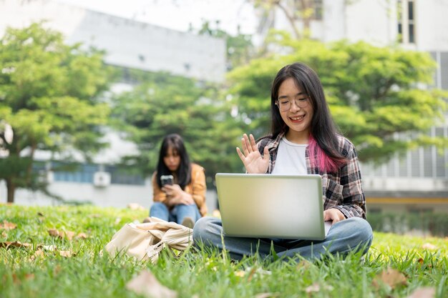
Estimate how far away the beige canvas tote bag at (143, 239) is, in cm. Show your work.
Edge pixels: (106, 244), (191, 244)
Real size ≈ 37.8 cm
Size in pixels = 191 - 106 = 85 px
Focal length ≈ 570 px
Distance = focal length × real size / size in pixels = 570 × 37.8 / 85 = 253.5 cm
